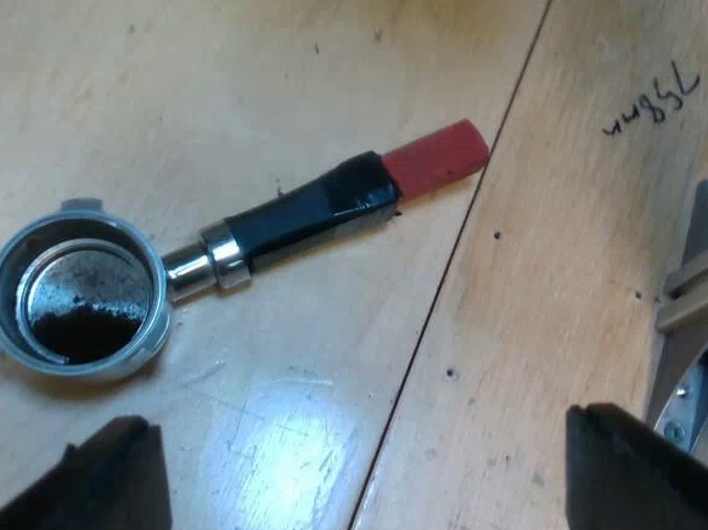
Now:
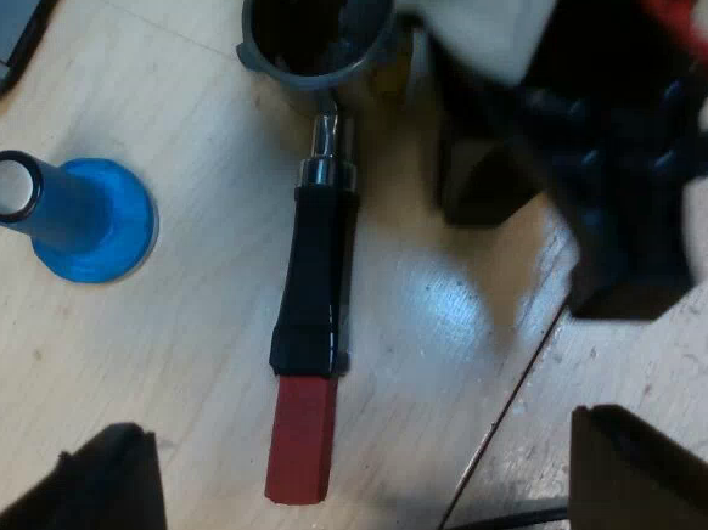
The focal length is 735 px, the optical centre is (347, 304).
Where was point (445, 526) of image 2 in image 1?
out of view
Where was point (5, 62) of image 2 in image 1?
out of view
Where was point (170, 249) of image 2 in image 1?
out of view
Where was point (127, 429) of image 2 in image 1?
on the gripper
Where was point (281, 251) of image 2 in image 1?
hidden
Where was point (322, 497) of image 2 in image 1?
out of view
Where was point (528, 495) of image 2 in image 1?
out of view
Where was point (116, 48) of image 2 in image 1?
out of view
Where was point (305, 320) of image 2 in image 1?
out of view
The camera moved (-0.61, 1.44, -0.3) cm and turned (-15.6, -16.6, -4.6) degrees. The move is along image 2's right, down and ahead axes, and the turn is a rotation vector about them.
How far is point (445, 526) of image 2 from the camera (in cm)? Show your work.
In image 1: out of view, so can't triangulate
Depth ≈ 28.5 cm
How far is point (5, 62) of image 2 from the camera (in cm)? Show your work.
In image 1: out of view, so can't triangulate
Depth ≈ 30.0 cm
